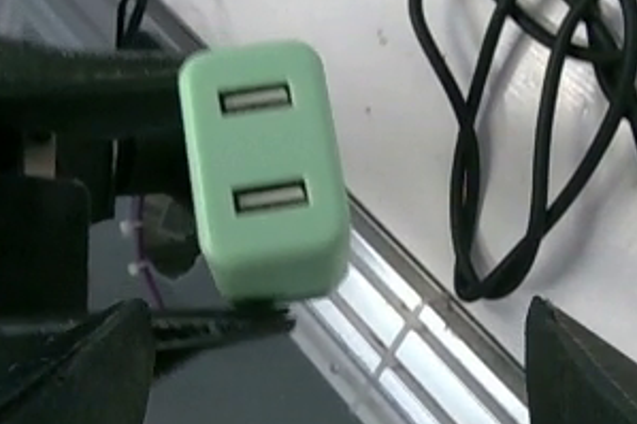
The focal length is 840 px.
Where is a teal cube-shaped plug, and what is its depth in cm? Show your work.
Position in the image: (269, 194)
Opposite edges: (249, 45), (284, 298)
Size in the image = √((284 − 249)² + (298 − 45)²) = 255 px
True size ≈ 4.5 cm
Depth = focal length × true size ÷ size in the image = 840 × 4.5 ÷ 255 = 14.8 cm
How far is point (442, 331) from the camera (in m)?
0.445
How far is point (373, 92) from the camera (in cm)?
46.5
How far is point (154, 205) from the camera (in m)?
0.602
